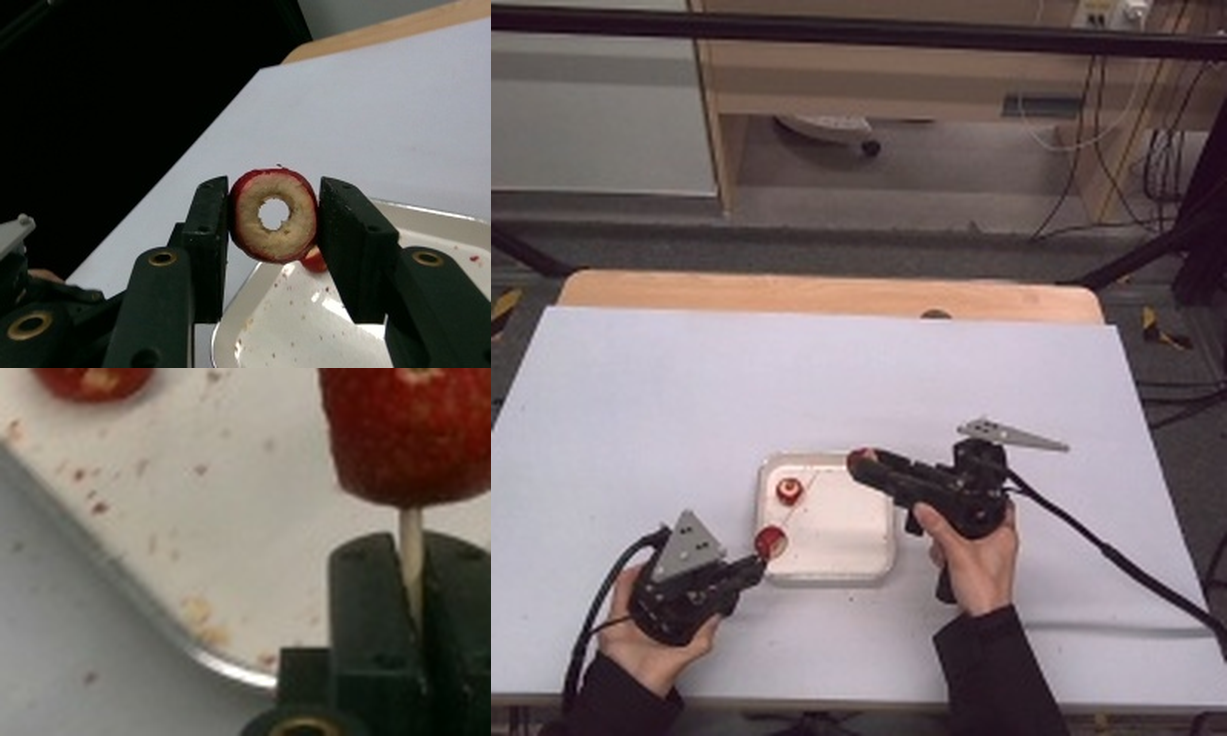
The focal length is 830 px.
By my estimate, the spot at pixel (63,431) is 18.1cm from the camera.
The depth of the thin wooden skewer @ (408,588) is 8.7cm.
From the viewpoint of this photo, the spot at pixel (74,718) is 14.6cm away.
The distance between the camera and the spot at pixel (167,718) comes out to 14.7cm.
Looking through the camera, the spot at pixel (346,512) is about 17.0cm away.
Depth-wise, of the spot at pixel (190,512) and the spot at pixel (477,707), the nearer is the spot at pixel (477,707).
